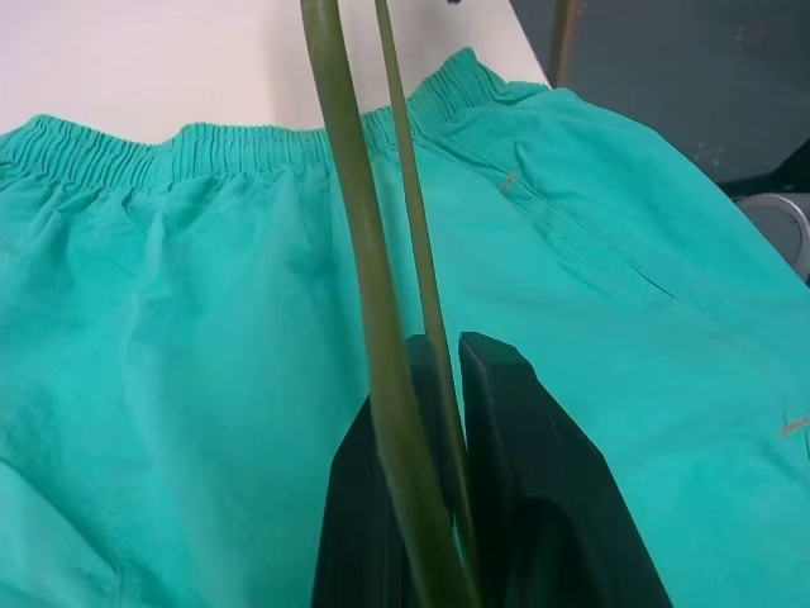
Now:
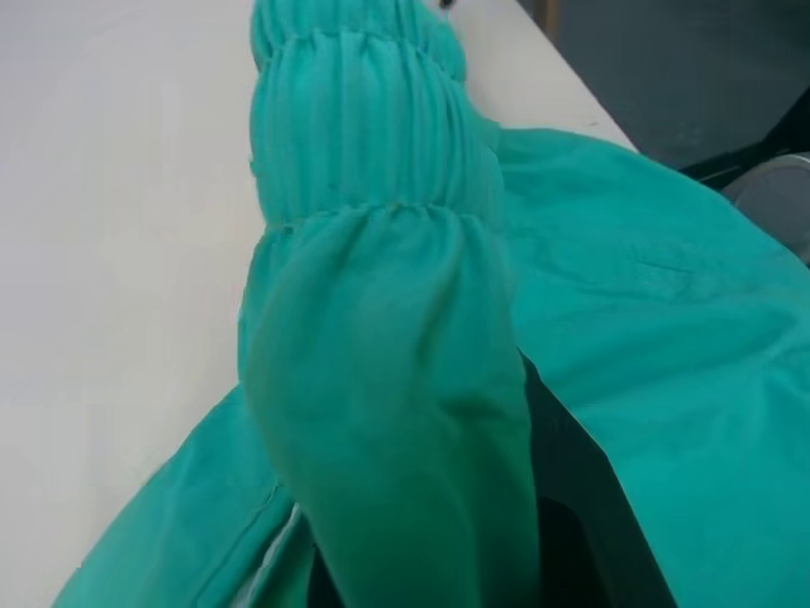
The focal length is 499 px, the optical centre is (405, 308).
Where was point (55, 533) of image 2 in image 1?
out of view
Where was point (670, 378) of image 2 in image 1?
hidden
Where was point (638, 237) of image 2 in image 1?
[559, 253]
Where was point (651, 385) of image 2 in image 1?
hidden
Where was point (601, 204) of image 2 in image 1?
[530, 214]
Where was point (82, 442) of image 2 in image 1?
out of view
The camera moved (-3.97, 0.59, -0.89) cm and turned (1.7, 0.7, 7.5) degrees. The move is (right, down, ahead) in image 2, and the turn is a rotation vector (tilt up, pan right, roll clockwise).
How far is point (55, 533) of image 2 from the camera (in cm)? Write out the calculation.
In image 1: out of view, so can't triangulate
Depth by eye ≈ 18.4 cm
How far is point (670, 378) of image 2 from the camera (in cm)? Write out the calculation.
In image 1: hidden, so can't triangulate
Depth by eye ≈ 16.6 cm
